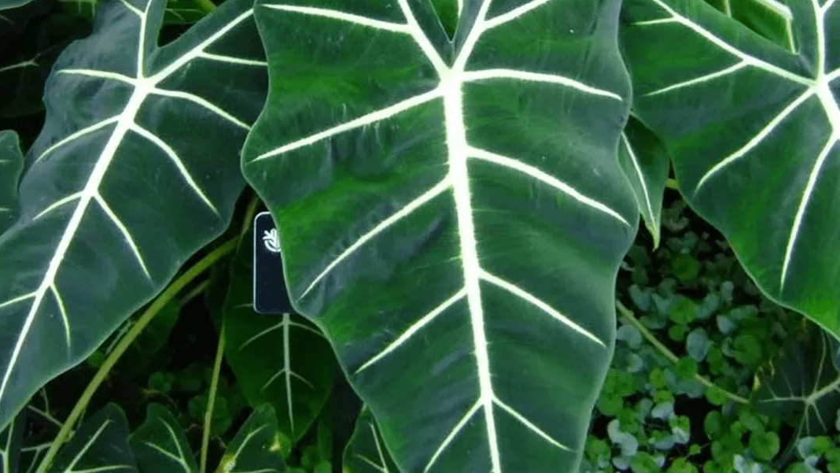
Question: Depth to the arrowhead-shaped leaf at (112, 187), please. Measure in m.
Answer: ~1.101 metres

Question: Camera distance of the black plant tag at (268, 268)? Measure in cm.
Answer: ~116.0 centimetres

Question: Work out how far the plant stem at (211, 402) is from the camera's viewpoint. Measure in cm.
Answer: ~131.7 centimetres

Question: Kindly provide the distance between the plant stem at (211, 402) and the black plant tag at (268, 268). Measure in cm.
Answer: ~21.5 centimetres

